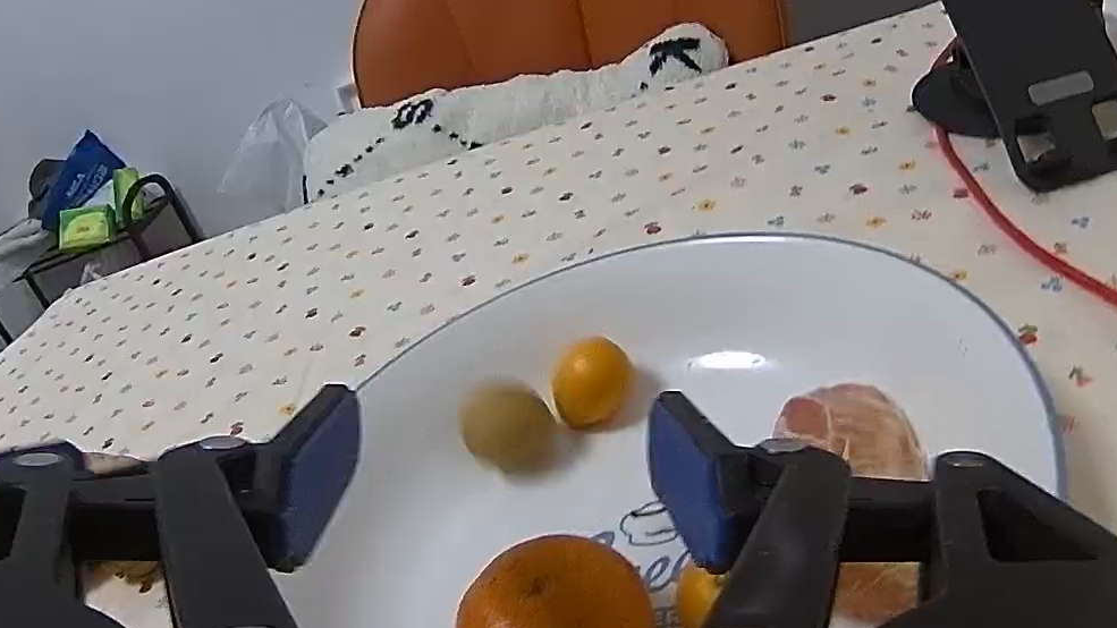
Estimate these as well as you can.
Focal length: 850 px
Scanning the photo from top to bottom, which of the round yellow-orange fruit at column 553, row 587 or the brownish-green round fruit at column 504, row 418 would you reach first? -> the brownish-green round fruit
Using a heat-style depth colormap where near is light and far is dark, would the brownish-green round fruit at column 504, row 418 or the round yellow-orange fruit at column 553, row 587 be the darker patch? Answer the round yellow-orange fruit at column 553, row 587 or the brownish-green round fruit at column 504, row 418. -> the brownish-green round fruit
